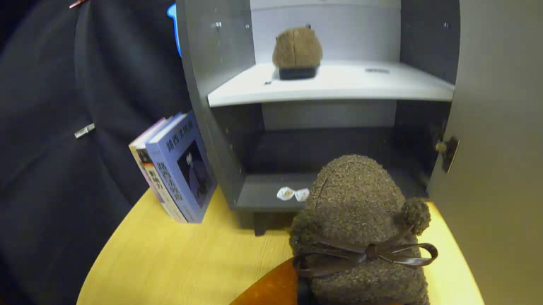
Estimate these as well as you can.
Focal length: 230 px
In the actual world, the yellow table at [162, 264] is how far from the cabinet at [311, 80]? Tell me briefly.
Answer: approx 0.516 m
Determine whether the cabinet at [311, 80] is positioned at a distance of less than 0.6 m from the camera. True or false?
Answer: true
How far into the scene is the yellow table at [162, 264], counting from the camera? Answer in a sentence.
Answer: The camera is 0.424 m from the yellow table at [162, 264].
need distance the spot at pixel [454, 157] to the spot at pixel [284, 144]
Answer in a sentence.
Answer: The distance is about 0.373 m.
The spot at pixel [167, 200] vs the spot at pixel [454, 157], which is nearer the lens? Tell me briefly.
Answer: Looks like the spot at pixel [454, 157].
